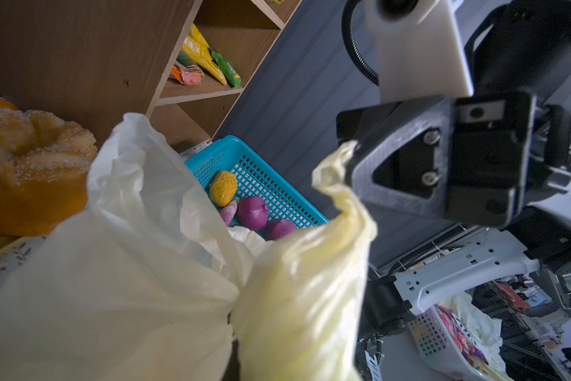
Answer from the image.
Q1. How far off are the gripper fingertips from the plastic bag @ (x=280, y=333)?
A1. 3 cm

